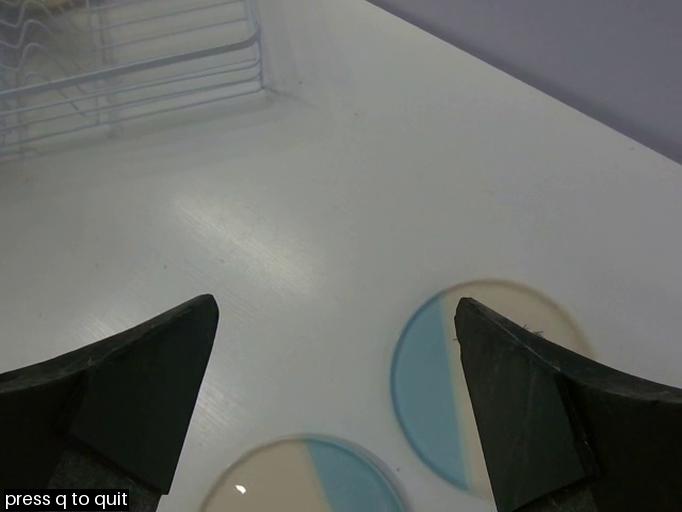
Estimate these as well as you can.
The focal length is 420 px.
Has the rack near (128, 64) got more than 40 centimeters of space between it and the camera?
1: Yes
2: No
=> 1
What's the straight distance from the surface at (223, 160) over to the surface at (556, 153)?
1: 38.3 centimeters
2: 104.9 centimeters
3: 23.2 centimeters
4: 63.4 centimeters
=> 1
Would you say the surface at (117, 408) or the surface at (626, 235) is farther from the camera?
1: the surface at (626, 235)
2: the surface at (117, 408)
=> 1
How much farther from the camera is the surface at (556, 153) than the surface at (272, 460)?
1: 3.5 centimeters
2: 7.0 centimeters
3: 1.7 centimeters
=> 2
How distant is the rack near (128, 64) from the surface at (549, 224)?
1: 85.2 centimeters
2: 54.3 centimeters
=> 2
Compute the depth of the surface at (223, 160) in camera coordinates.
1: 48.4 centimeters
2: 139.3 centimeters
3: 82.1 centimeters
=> 1
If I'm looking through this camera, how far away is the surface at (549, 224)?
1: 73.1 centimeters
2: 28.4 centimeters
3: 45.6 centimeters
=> 3
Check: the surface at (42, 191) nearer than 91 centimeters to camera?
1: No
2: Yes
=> 2
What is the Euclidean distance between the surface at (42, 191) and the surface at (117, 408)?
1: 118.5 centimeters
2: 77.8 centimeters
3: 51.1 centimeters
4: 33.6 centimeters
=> 3
